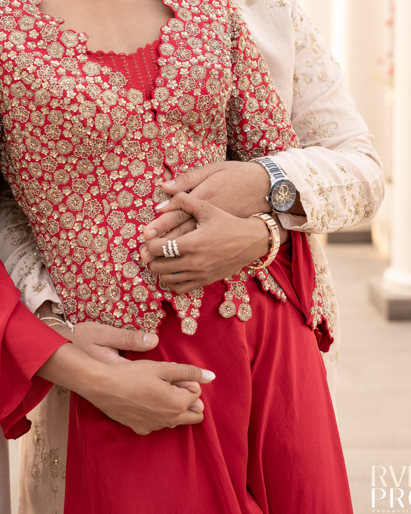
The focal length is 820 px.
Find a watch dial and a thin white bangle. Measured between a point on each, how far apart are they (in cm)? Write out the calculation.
Watch dial: pixel (283, 195), depth ≈ 90.6 cm
Thin white bangle: pixel (61, 321), depth ≈ 90.3 cm
Difference across the image ≈ 28.2 cm
Depth difference = 90.6 - 90.3 = 0.3 cm
Straight-line distance = sqrt(difference across the image^2 + depth difference^2) = sqrt(28.2^2 + 0.3^2) = 28.2 cm
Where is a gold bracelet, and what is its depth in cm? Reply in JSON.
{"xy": [271, 239], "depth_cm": 89.5}
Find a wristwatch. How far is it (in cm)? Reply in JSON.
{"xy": [278, 186], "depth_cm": 90.3}
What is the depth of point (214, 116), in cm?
89.4
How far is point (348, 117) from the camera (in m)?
1.02
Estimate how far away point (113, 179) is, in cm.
86.3
